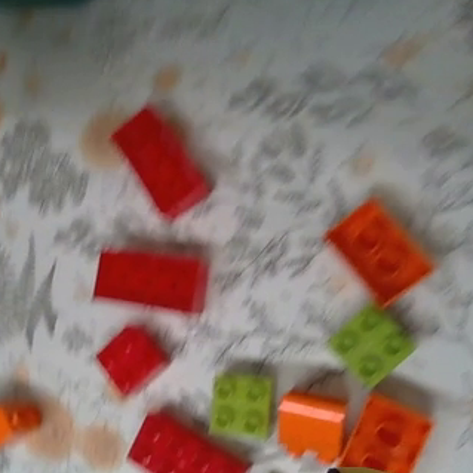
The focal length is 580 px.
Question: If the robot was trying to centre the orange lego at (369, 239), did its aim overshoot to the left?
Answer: Yes.

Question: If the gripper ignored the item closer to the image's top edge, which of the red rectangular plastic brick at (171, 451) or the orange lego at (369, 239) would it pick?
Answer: The red rectangular plastic brick.

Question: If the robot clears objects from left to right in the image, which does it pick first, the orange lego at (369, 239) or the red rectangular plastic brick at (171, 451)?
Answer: The red rectangular plastic brick.

